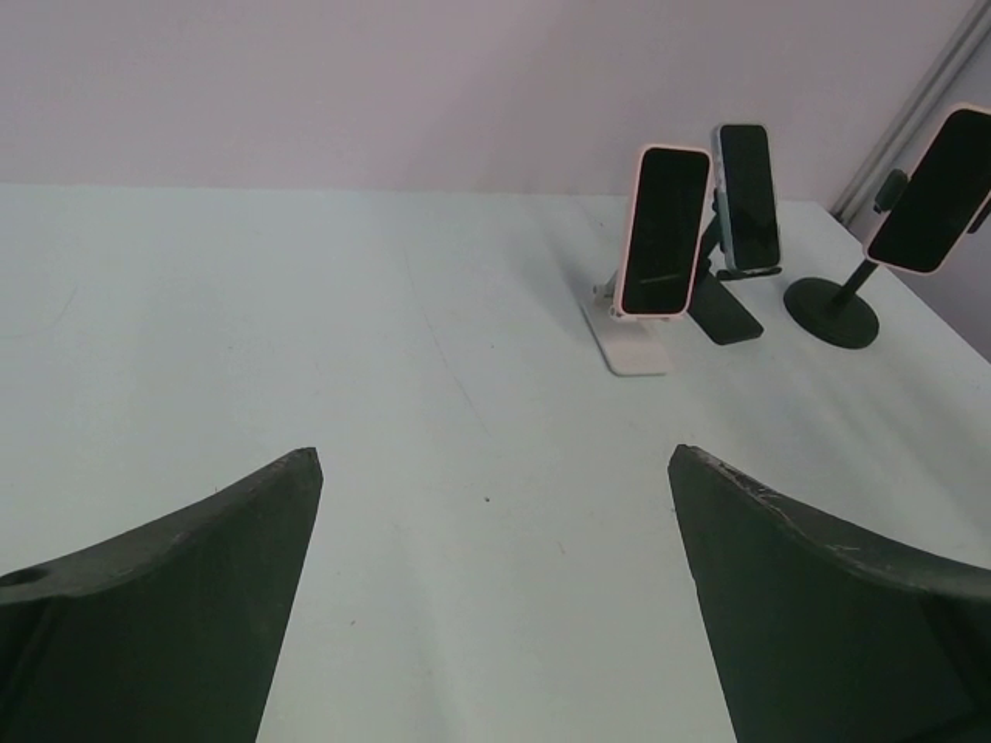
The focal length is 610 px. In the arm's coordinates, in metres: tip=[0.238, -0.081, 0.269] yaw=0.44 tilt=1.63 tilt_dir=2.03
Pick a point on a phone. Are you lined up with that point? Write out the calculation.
Phone: pixel (655, 277)
Where the gripper would land if it went straight down: (405, 721)
Gap right in the image: about 0.182 m
Gap up in the image: about 0.351 m
Image right, in the arm's axes = (cos(yaw), sin(yaw)) = (cos(0.44), sin(0.44)) = (0.905, 0.426)
Image up, in the arm's axes = (-sin(yaw), cos(yaw)) = (-0.426, 0.905)
Move = gap right * image right + gap up * image up = 0.182 * (0.905, 0.426) + 0.351 * (-0.426, 0.905) = (0.015, 0.395) m
New position = tip + move = (0.238, -0.081) + (0.015, 0.395) = (0.253, 0.314) m
Distance to move = sqrt(0.015^2 + 0.395^2) = 0.395 m
Lined up (within 0.02 m)? 0.395 >= 0.02, so no
